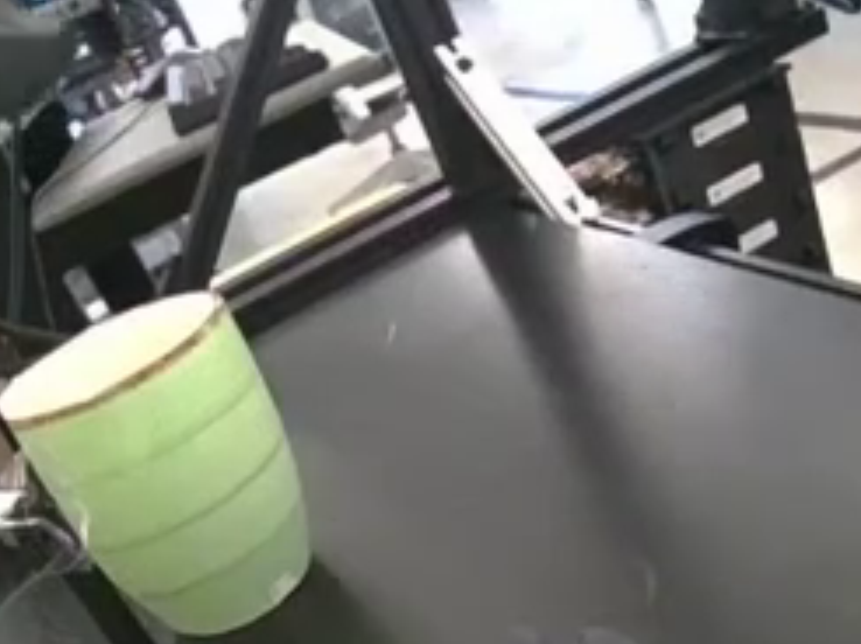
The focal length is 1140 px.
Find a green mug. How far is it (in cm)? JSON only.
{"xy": [145, 414], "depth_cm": 36.5}
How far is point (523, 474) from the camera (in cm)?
42.5
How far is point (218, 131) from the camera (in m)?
0.697
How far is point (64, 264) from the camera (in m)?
1.077
